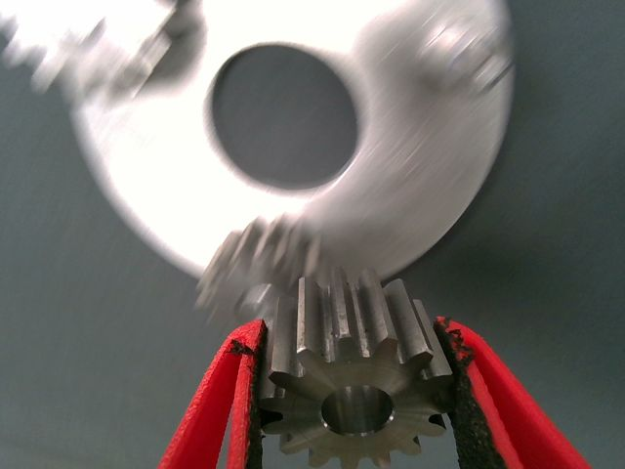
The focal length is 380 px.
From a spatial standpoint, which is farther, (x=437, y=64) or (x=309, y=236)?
(x=309, y=236)

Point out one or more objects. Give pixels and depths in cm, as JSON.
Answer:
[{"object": "plate", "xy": [409, 214], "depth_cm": 13.5}]

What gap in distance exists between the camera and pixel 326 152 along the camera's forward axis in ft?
0.432

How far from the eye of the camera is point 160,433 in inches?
8.62

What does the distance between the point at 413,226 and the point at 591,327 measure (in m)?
0.098

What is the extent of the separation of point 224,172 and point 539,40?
10.8 cm

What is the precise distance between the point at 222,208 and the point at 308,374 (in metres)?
0.081

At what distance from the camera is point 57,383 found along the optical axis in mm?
205

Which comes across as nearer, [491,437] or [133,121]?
[491,437]

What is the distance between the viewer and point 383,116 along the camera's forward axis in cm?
11.9

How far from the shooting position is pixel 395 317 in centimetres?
8.4

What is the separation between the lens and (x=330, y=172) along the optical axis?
13.5 cm

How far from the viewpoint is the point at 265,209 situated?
0.137 meters

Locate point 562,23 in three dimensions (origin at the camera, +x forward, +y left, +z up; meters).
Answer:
(0.110, -0.072, 0.061)

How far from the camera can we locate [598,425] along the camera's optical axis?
18.9 cm

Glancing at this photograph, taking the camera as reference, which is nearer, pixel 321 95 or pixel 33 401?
pixel 321 95

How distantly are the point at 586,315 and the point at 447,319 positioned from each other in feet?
0.382

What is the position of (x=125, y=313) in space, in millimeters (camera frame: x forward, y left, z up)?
(177, 92, -40)
